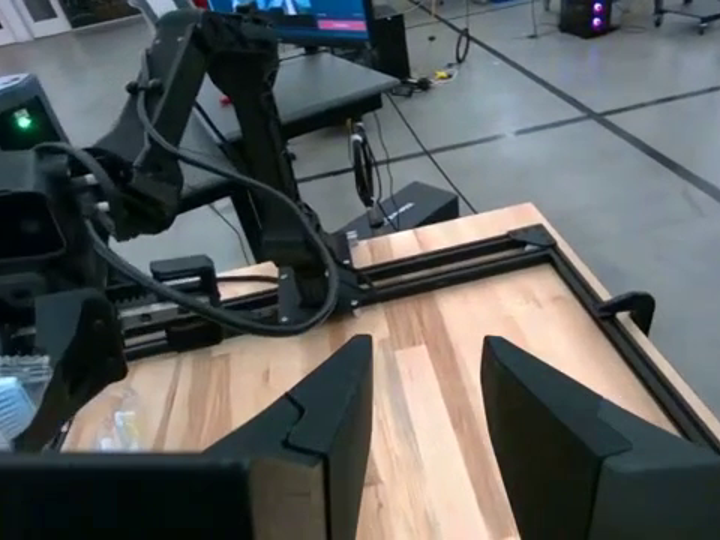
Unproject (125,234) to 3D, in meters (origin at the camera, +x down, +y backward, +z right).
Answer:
(-0.026, -0.369, -0.174)

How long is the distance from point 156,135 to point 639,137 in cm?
316.7

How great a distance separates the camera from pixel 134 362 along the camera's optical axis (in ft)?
2.460

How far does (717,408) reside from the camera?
140.2cm

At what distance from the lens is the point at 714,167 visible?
8.038 feet

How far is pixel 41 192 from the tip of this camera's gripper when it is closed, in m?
0.214

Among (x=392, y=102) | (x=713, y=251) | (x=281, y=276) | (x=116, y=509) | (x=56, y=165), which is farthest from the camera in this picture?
(x=392, y=102)

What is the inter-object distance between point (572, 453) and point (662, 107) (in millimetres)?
3797

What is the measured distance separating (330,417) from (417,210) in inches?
82.67

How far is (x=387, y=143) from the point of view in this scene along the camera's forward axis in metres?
3.402

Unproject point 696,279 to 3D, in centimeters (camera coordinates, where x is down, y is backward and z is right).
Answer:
(3.8, -184.4, 132.8)

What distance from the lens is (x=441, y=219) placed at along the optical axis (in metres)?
2.141

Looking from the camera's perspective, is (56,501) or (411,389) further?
(411,389)

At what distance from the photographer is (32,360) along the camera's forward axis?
8.63 inches

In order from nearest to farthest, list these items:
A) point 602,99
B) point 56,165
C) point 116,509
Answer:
point 116,509 → point 56,165 → point 602,99

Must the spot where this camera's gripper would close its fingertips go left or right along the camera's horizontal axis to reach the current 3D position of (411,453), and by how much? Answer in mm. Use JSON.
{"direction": "right", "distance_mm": 43}

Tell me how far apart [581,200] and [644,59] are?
7.485ft

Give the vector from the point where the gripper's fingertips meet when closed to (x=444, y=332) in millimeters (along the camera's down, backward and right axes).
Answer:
(68, -567, 104)

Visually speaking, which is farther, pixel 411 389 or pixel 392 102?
pixel 392 102

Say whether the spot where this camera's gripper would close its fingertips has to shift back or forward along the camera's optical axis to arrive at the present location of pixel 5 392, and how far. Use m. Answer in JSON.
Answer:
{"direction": "forward", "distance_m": 0.095}

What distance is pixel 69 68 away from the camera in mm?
4956

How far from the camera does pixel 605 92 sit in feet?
11.349

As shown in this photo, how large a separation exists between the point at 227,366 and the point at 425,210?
1547 mm

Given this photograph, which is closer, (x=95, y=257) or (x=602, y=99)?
(x=95, y=257)

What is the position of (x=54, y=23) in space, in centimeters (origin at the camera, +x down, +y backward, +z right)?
(-256.2, -515.5, -316.1)

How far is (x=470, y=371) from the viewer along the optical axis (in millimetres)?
615

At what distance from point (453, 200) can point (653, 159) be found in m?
1.319
